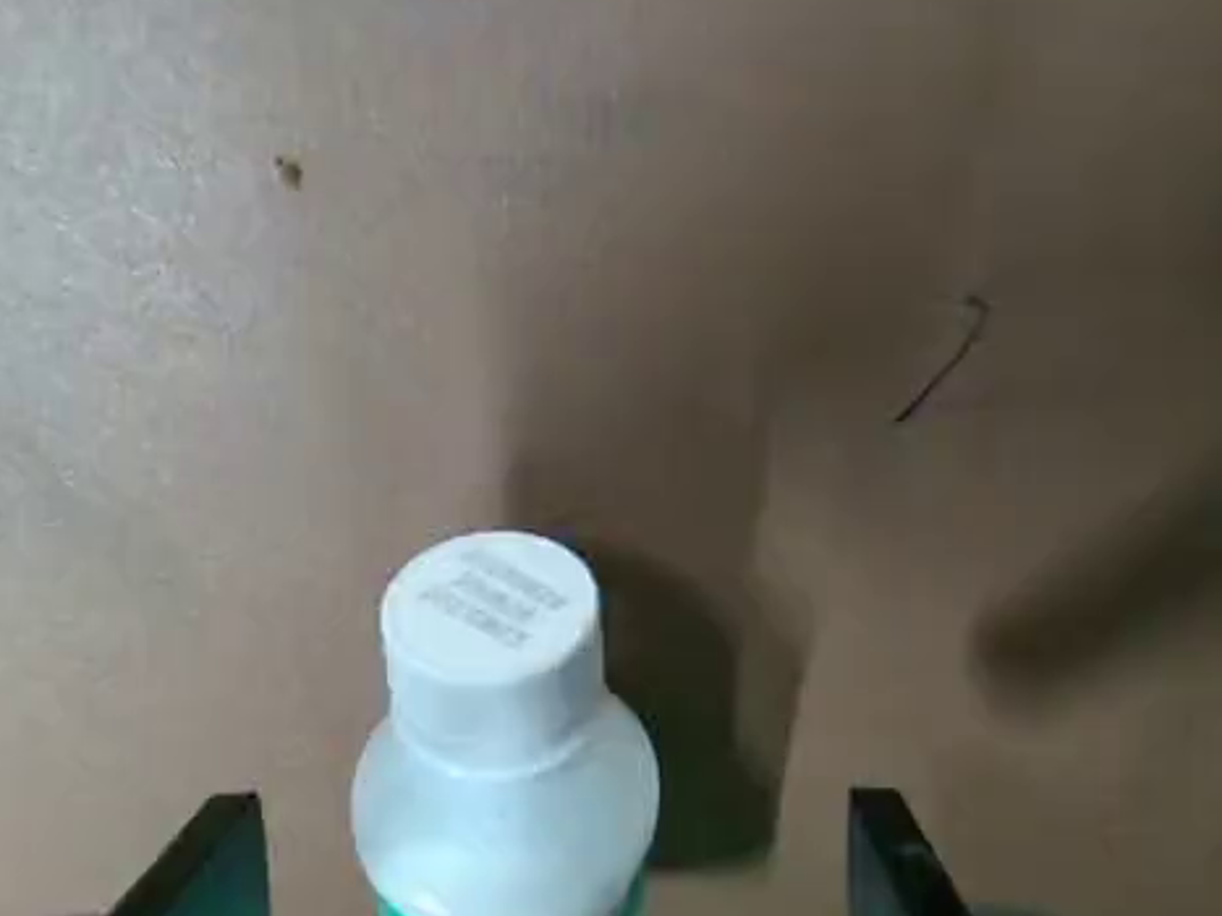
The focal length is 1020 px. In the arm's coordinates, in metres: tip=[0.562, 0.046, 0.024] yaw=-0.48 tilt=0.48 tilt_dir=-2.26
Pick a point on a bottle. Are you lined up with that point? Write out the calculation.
Bottle: at (501, 838)
Going straight down, the gripper lands at: (565, 801)
Gap right in the image: about -0.006 m
Gap up in the image: about 0.014 m, after correcting for the viewing angle (in raw pixels, the point is below the landing spot)
Image right, in the arm's axes = (cos(yaw), sin(yaw)) = (cos(-0.48), sin(-0.48)) = (0.887, -0.462)
Image up, in the arm's axes = (-sin(yaw), cos(yaw)) = (0.462, 0.887)
Move = gap right * image right + gap up * image up = -0.006 * (0.887, -0.462) + 0.014 * (0.462, 0.887) = (0.001, 0.015) m
New position = tip + move = (0.562, 0.046) + (0.001, 0.015) = (0.563, 0.061) m
Distance to move = sqrt(0.001^2 + 0.015^2) = 0.015 m
Lined up (within 0.02 m)? 0.015 < 0.02, so yes
